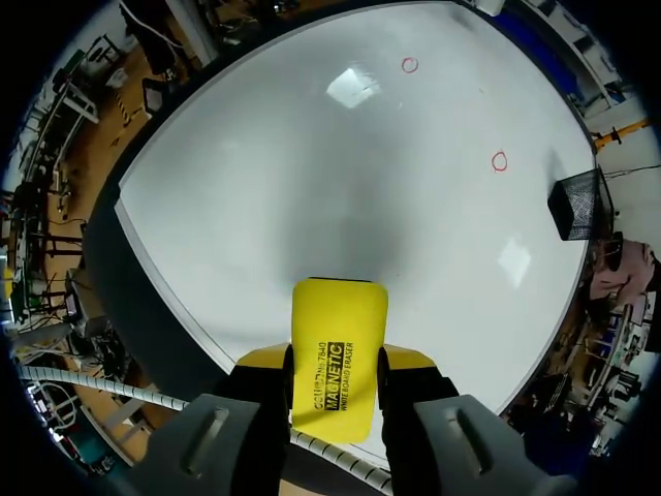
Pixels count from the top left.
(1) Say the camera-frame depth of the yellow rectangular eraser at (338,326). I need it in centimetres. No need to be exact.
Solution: The camera is 9 centimetres from the yellow rectangular eraser at (338,326).
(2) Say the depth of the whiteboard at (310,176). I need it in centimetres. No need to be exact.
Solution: The camera is 17 centimetres from the whiteboard at (310,176).
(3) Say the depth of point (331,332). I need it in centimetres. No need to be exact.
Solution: The camera is 9 centimetres from point (331,332).
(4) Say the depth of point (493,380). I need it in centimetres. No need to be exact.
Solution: The camera is 18 centimetres from point (493,380).
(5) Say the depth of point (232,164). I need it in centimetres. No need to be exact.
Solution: The camera is 17 centimetres from point (232,164).
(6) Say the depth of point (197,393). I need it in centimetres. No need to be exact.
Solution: The camera is 16 centimetres from point (197,393).
